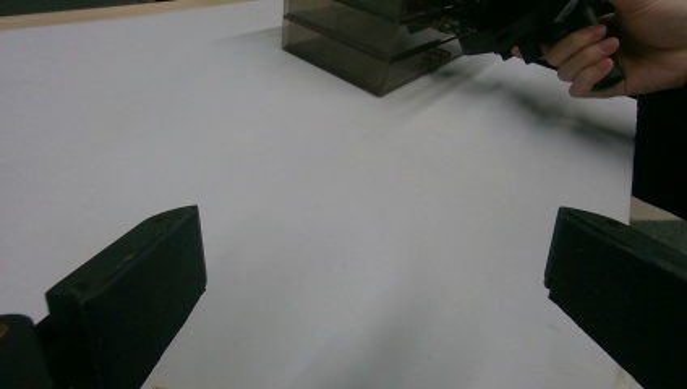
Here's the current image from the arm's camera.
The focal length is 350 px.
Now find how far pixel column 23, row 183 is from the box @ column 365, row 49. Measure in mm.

269

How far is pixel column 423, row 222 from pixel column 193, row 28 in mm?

331

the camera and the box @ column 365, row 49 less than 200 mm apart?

no

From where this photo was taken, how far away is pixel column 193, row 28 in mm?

380

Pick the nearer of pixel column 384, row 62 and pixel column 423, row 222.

pixel column 423, row 222

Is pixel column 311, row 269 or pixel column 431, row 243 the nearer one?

pixel column 311, row 269

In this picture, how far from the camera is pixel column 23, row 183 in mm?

190

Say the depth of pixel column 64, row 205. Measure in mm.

185

